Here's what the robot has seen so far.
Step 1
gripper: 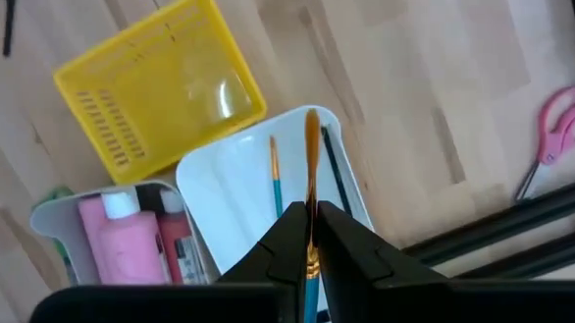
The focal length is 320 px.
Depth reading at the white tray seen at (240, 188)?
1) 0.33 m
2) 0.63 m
1
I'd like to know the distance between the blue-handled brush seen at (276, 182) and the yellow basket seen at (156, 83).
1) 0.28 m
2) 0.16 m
2
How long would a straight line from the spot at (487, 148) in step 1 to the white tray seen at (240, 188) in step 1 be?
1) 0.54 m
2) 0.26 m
2
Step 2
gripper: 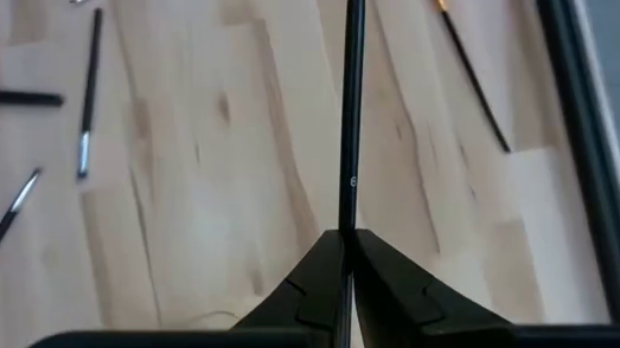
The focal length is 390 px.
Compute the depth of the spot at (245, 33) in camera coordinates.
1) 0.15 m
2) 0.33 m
2
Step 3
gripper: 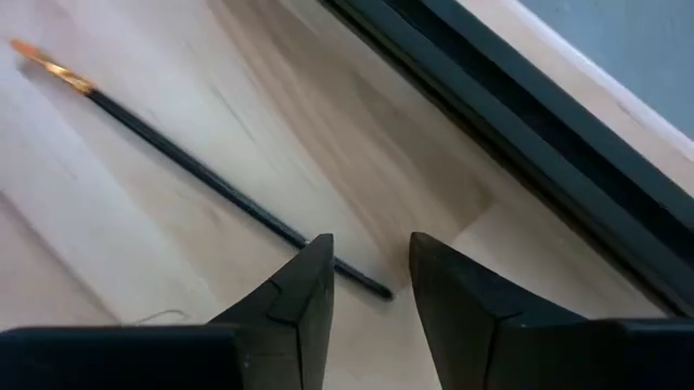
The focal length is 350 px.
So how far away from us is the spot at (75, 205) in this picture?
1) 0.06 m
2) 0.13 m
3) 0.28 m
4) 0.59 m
2
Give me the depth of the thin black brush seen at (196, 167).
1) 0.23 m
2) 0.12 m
2
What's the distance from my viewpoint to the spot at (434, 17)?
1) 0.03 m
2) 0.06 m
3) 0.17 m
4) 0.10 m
4
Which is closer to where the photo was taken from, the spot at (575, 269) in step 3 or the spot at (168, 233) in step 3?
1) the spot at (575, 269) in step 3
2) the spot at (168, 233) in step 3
1
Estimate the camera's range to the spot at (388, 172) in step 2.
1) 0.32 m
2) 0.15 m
1
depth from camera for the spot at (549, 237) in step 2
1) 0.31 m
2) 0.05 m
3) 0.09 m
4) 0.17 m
1
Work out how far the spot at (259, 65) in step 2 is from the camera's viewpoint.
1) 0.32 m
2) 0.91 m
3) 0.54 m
1
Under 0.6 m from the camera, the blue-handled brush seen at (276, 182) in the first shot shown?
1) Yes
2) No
1
